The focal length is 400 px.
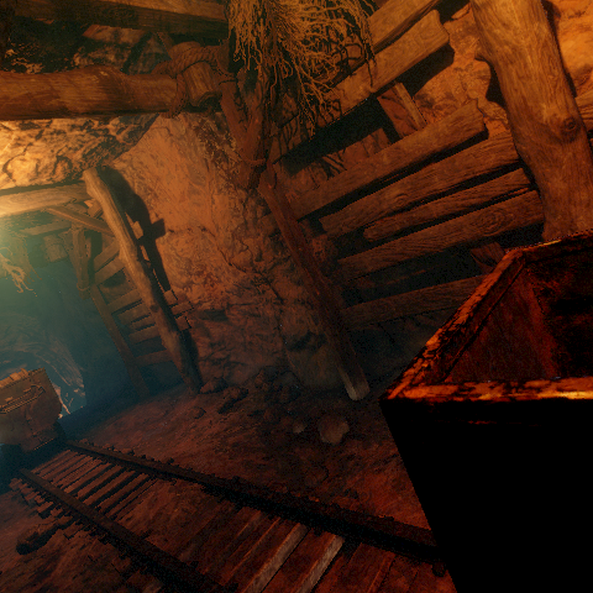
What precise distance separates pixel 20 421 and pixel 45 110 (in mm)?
5461

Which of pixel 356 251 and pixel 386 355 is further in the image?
pixel 386 355

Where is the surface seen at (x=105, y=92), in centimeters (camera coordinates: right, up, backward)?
(-165, 178, -340)

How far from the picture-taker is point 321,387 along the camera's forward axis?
545 centimetres

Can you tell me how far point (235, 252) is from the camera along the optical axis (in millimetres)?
5844

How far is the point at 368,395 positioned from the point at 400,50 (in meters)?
3.42

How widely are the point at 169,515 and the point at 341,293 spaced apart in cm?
300

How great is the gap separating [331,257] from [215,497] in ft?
9.23

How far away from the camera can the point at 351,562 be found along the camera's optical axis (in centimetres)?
228

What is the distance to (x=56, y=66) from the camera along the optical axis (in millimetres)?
3758

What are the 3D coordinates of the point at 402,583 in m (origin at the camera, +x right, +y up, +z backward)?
(0.54, -1.47, -2.07)

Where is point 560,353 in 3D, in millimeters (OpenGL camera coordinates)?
(978, -210, -1455)

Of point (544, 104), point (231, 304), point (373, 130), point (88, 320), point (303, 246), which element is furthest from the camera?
point (88, 320)

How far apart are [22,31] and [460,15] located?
3.53 meters

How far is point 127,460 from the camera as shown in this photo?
499cm

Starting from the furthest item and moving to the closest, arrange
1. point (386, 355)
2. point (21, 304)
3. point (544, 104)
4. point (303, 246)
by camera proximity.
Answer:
point (21, 304) → point (386, 355) → point (303, 246) → point (544, 104)

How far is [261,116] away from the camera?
148 inches

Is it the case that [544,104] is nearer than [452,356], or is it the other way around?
[452,356]

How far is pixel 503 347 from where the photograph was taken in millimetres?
1111

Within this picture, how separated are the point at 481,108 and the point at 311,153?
187 centimetres

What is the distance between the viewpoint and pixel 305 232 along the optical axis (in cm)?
491

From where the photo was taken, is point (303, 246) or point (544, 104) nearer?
point (544, 104)

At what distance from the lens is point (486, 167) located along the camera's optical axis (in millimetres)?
3004
